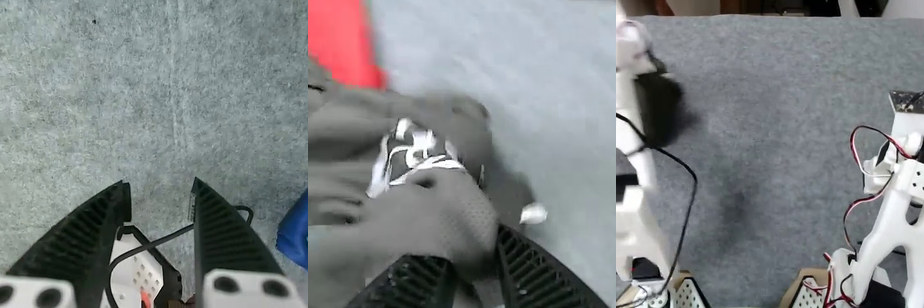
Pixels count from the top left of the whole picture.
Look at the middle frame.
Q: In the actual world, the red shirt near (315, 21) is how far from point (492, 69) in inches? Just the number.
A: 7.1
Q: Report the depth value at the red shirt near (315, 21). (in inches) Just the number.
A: 15.5
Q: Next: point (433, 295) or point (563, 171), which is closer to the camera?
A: point (433, 295)
